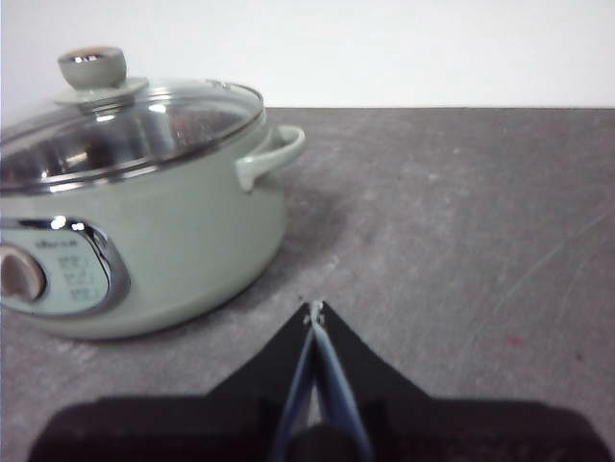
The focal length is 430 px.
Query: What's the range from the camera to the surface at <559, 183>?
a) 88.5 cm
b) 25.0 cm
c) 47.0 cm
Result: c
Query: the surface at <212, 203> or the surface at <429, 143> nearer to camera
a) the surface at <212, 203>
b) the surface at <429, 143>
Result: a
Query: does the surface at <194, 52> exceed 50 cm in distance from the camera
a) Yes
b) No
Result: a
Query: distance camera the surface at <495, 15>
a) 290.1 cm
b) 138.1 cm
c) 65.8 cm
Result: c
